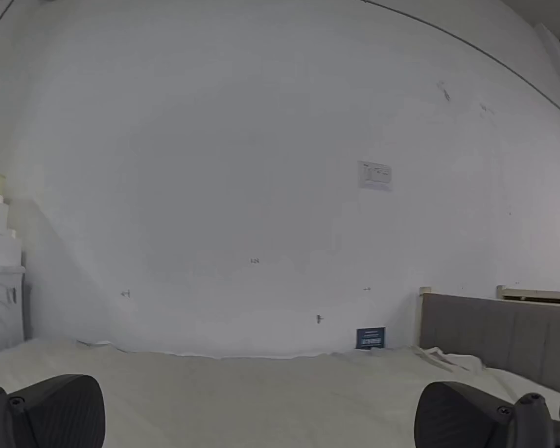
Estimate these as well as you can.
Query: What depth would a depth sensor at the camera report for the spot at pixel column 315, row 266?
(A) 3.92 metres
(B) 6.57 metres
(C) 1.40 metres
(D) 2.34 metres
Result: C
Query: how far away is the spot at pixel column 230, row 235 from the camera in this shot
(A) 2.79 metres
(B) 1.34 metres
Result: B
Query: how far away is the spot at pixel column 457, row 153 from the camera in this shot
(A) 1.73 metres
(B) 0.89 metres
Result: A
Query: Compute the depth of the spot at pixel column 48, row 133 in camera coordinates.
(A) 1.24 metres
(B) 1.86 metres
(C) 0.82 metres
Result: A
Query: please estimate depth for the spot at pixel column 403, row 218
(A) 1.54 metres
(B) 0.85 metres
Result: A
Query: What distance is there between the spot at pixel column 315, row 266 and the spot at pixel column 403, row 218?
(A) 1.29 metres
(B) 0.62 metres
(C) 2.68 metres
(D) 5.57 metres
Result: B
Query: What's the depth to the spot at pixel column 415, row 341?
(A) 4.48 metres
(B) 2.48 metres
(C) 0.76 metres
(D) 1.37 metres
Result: D
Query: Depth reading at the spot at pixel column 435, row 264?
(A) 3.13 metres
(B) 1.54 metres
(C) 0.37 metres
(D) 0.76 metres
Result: B
